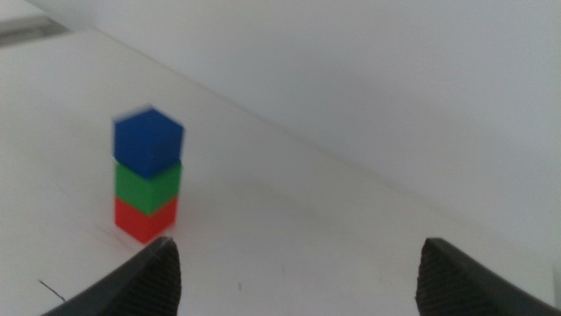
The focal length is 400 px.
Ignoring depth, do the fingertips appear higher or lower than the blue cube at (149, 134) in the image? Lower
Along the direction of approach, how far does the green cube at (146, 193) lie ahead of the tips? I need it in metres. About 0.285m
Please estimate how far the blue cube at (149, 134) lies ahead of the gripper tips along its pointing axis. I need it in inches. About 10.8in
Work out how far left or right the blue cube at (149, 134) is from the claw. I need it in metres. Left 0.137m
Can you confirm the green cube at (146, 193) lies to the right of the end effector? No
